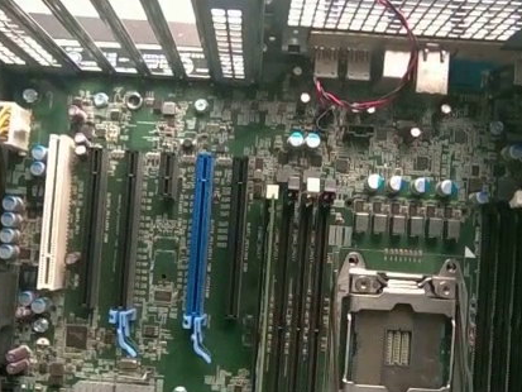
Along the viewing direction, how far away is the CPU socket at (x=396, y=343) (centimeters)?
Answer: Somewhere near 28cm.
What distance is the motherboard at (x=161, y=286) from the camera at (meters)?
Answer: It's about 0.28m away.
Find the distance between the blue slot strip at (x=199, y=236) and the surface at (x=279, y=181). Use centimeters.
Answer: Just about 5cm.
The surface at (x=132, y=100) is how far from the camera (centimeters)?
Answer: Around 29cm.
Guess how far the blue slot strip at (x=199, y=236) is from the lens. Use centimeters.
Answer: It's 28cm away.
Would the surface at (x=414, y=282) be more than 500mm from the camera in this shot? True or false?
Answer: false
